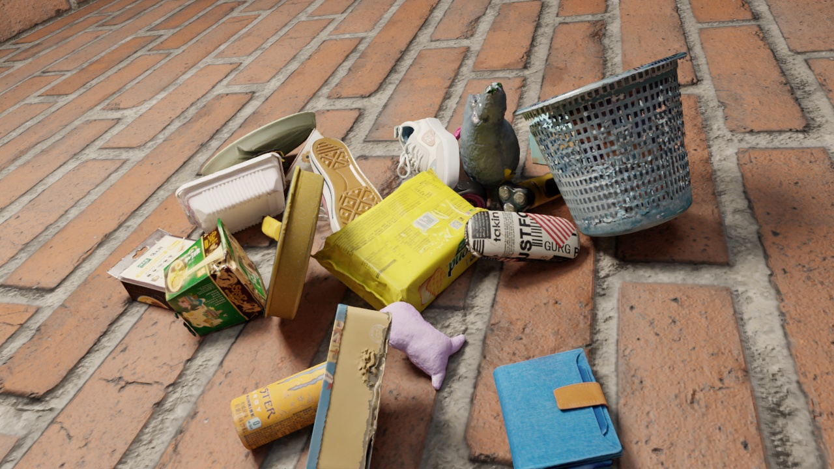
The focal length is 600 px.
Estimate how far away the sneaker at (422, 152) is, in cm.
102.7
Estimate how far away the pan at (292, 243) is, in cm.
84.2
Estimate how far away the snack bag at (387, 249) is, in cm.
82.5
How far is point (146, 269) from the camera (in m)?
0.89
